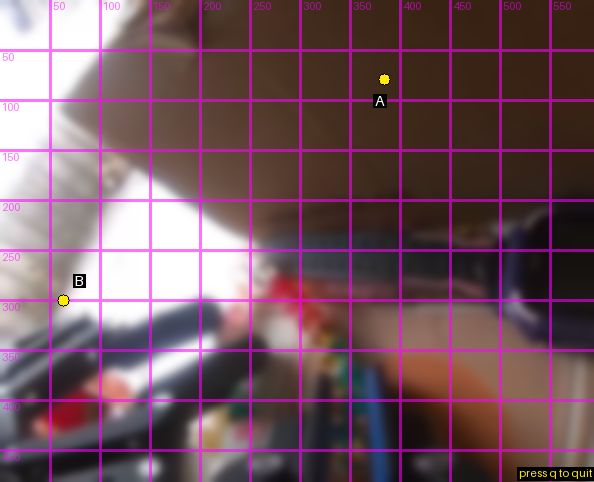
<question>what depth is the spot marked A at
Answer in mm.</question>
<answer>93 mm.</answer>
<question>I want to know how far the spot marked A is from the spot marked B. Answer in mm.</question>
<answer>2407 mm.</answer>
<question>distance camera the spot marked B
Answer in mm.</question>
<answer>2051 mm.</answer>
